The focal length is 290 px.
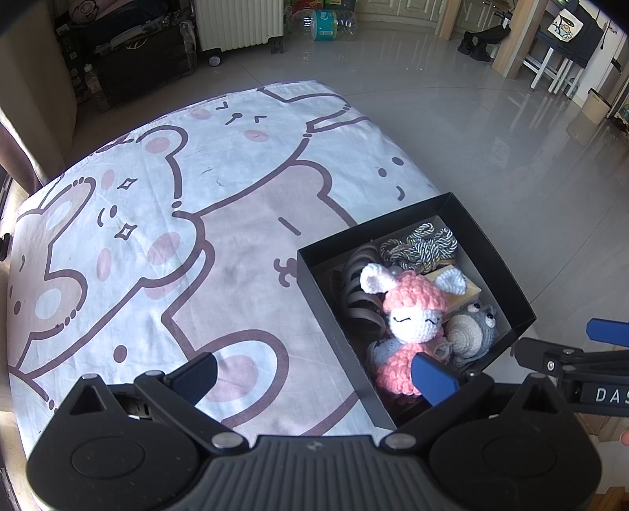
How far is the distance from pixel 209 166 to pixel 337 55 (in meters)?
0.995

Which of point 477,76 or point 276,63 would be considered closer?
point 276,63

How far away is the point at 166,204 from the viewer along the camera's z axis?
348mm

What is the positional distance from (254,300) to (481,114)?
1.076 metres

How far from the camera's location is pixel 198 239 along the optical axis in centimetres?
32.6

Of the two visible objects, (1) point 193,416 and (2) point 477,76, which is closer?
(1) point 193,416

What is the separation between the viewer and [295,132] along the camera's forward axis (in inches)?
16.48

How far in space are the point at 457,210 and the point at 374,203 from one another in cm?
10.8

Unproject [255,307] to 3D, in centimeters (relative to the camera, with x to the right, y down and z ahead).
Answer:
(-5.9, 2.1, 29.6)

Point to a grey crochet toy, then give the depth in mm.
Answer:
(474, 330), 246 mm

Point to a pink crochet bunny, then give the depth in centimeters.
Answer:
[413, 314], 21.6 centimeters

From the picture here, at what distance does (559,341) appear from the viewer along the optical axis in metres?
0.466

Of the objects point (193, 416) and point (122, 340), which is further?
point (122, 340)

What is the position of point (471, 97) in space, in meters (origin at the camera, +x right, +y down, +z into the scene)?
(0.638, -0.762, 0.872)

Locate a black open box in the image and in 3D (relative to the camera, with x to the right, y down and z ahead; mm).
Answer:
(493,261), at (195, -27, 273)

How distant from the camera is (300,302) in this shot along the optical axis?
0.300 m

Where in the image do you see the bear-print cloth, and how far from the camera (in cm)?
(157, 235), 32.6 cm

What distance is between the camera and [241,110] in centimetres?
44.3

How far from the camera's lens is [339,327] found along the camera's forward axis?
22.5cm

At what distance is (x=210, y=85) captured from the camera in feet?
2.604

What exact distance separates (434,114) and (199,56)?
941 millimetres
